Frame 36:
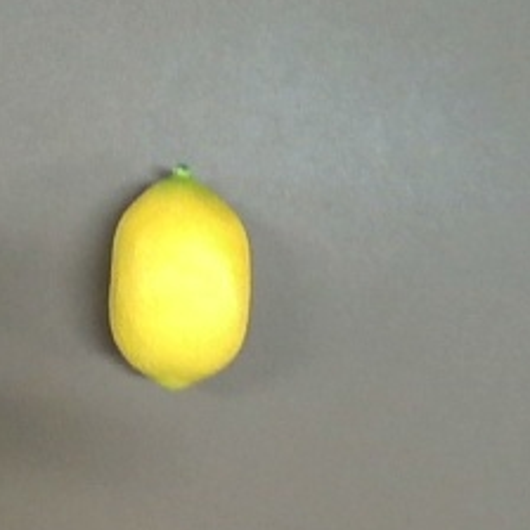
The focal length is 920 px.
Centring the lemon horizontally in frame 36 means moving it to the right.
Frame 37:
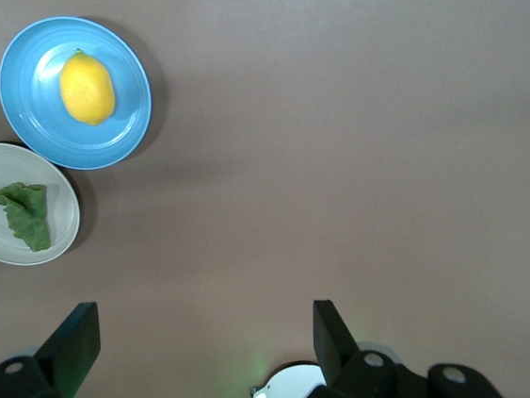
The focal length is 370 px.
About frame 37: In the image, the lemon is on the left.
